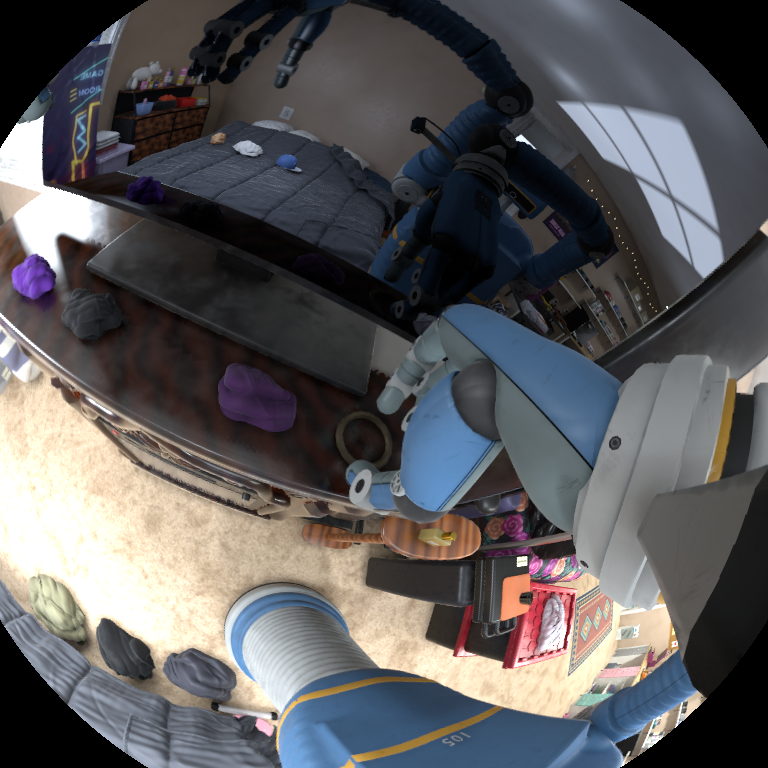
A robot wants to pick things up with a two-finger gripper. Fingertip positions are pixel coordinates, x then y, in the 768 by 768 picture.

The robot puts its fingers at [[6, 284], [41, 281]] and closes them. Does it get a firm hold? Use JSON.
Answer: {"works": false, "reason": "finger_hits_object"}

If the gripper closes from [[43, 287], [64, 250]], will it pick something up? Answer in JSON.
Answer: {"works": false, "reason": "slips"}

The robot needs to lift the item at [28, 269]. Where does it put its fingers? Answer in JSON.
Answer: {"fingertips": [[11, 296], [53, 265]]}

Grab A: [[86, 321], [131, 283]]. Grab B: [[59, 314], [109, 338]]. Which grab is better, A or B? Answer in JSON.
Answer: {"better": "B", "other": "finger_hits_object"}

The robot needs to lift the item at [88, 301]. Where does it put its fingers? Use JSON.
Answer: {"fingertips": [[70, 337], [115, 296]]}

